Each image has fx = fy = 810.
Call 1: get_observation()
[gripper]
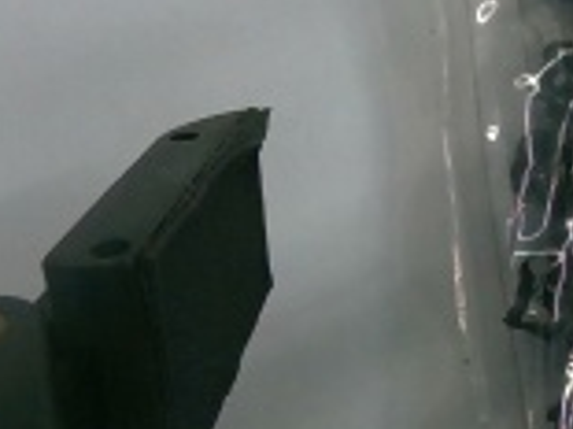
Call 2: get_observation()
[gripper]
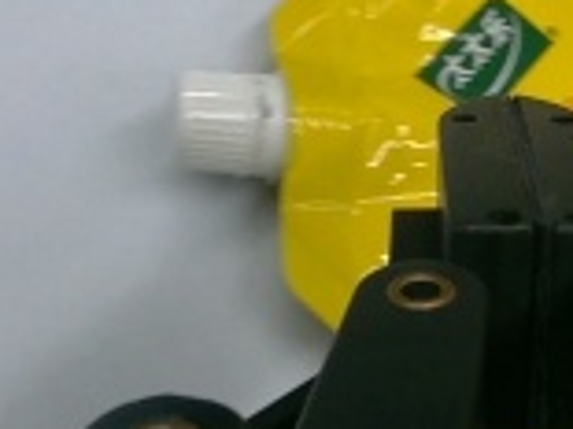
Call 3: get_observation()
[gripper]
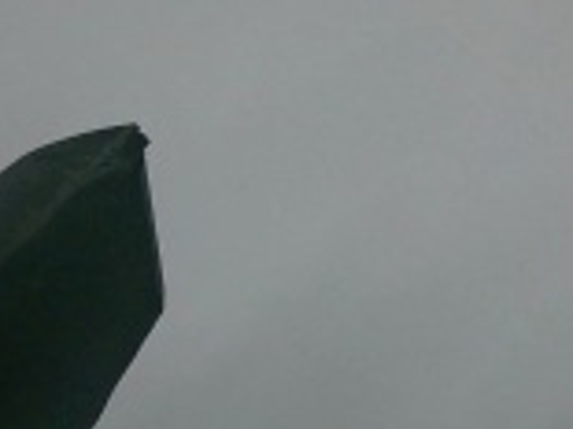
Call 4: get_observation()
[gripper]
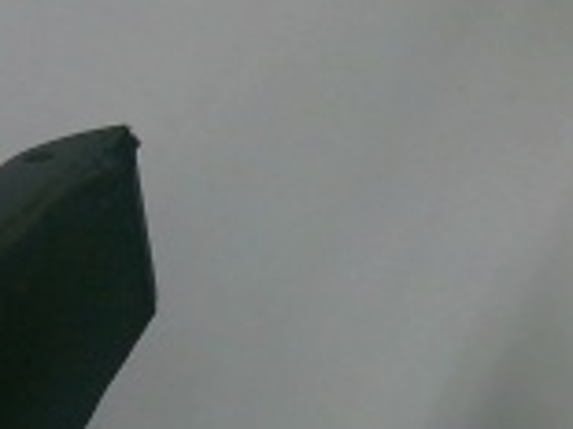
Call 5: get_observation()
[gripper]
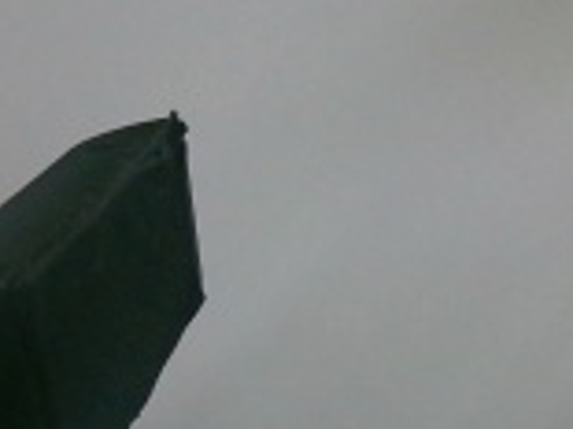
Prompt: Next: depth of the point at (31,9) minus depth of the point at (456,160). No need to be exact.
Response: 0.08 m

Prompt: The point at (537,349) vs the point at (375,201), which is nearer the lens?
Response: the point at (537,349)

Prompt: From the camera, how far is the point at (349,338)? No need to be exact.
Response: 0.23 m

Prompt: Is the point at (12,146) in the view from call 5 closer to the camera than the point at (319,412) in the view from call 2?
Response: no

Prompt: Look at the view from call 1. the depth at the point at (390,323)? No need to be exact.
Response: 0.14 m

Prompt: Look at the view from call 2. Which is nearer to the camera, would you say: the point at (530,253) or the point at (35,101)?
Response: the point at (530,253)

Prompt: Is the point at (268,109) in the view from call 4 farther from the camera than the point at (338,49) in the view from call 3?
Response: no

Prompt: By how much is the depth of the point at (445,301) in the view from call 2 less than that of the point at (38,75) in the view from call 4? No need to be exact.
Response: 0.14 m

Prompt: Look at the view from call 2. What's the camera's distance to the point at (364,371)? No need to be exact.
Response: 0.07 m

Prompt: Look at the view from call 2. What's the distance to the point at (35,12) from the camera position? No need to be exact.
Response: 0.19 m

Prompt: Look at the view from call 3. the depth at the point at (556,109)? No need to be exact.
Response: 0.26 m

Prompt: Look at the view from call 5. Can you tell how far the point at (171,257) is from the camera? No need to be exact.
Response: 0.10 m

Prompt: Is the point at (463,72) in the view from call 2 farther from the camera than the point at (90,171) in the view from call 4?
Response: yes

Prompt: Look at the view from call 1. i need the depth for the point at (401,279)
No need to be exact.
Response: 0.14 m

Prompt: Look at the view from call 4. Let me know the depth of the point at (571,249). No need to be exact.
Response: 0.18 m

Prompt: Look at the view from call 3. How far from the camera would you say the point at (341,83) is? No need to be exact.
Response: 0.28 m

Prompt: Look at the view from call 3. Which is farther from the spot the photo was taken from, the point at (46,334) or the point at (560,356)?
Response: the point at (560,356)

